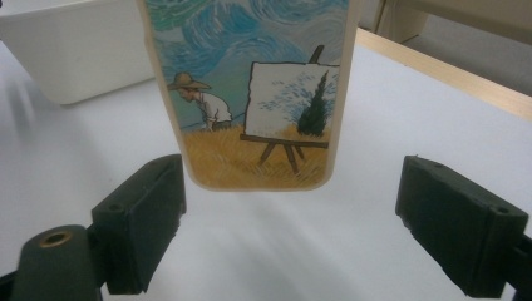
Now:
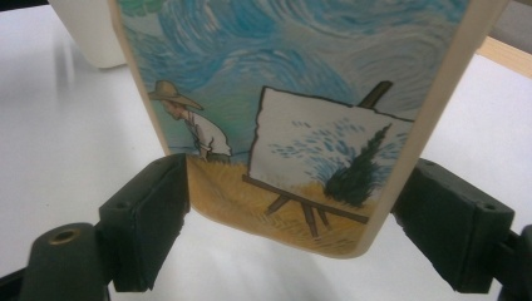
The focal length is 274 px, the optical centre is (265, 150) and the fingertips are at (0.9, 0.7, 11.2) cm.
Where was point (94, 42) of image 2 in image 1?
[57, 81]
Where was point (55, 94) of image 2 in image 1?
[15, 133]
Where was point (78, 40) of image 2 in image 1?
[39, 81]
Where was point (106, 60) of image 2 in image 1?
[69, 97]
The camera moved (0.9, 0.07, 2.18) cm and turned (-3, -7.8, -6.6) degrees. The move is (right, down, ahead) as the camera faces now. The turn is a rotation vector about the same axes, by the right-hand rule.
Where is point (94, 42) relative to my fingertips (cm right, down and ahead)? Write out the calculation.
In image 1: (57, 81)
Lens distortion: small
With the camera's turn undone = (57, 81) rotated by (3, 7.8, 6.6) degrees = (117, 52)
Disparity in x = 117 - 94 = 23 px
Pixels from centre = 117 - 265 = -148 px
Depth = (focal length × move right - pixels from centre × move ahead) / disparity = (274 × 0.9 - (-148) × 2.18) / 23 = (246.6 - (-322.64)) / 23 = 569.24 / 23 = 24.7 cm
Right of the camera ≈ -15.6 cm
Down from the camera ≈ -9.9 cm
Offset = (right, down, depth) - fingertips = (-15.6, -9.9, 24.7) - (0.9, 0.7, 11.2) = (-16.5, -10.6, 13.5) cm
Between the fingers? no
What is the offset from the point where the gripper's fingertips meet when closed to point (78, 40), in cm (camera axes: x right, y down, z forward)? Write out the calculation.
In image 1: (39, 81)
Lens distortion: small
With the camera's turn undone = (39, 81) rotated by (3, 7.8, 6.6) degrees = (102, 51)
Disparity in x = 102 - 78 = 24 px
Pixels from centre = 102 - 265 = -163 px
Depth = (focal length × move right - pixels from centre × move ahead) / disparity = (274 × 0.9 - (-163) × 2.18) / 24 = (246.6 - (-355.34)) / 24 = 601.94 / 24 = 25.1 cm
Right of the camera ≈ -17.4 cm
Down from the camera ≈ -10.2 cm
Offset = (right, down, depth) - fingertips = (-17.4, -10.2, 25.1) - (0.9, 0.7, 11.2) = (-18.3, -10.9, 13.9) cm
Between the fingers? no
